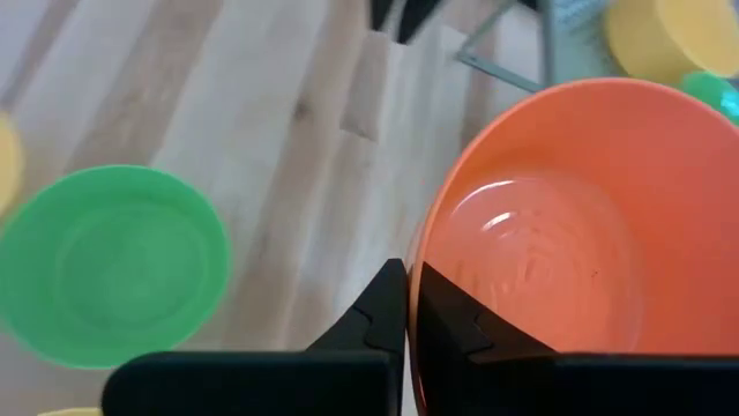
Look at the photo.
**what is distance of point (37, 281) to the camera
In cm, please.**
~22.4 cm

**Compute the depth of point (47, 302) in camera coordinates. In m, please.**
~0.227 m

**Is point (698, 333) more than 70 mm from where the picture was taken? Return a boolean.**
true

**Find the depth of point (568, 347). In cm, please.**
~13.2 cm

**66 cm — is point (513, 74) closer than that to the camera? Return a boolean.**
true

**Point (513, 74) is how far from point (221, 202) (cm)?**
~37.8 cm

